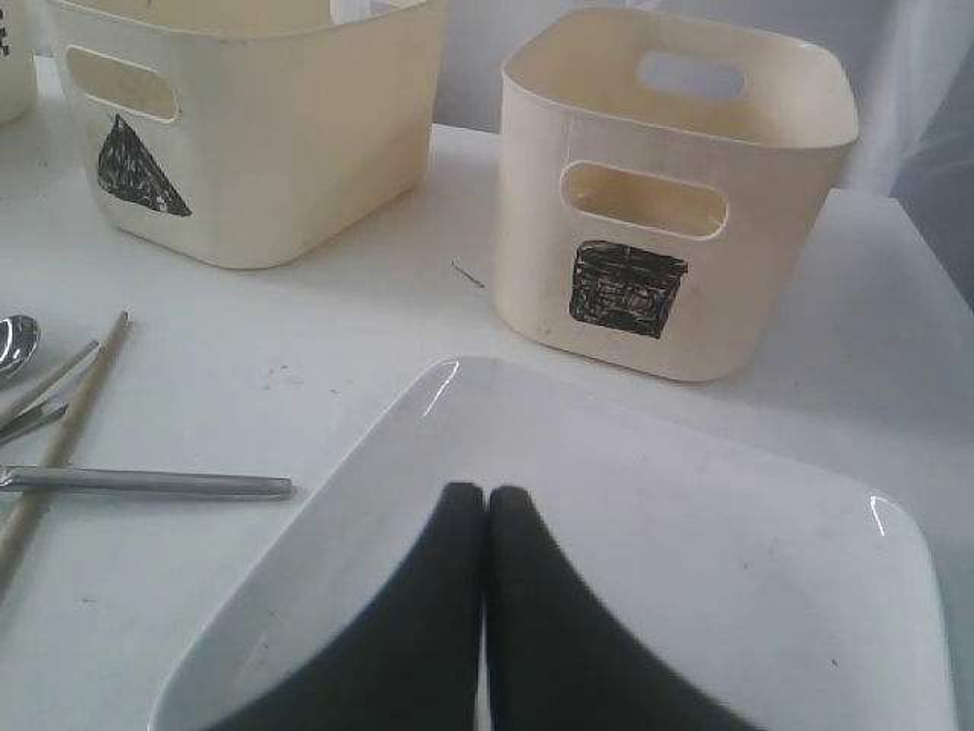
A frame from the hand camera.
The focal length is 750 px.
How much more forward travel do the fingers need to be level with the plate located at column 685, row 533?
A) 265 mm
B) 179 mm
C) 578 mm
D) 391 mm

B

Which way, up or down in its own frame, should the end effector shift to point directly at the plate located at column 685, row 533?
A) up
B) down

B

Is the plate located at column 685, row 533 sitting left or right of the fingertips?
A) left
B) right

B

